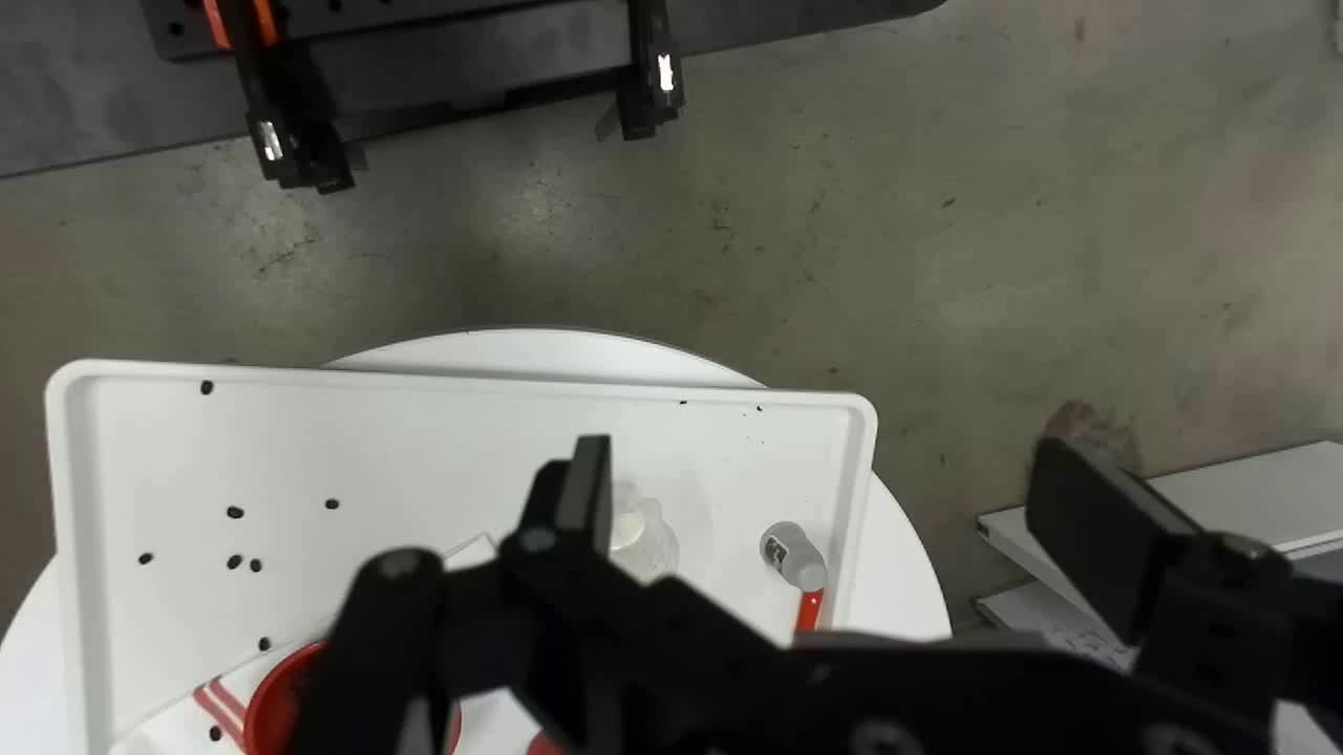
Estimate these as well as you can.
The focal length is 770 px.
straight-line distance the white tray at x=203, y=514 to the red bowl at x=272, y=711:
16.7 cm.
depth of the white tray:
61.8 cm.
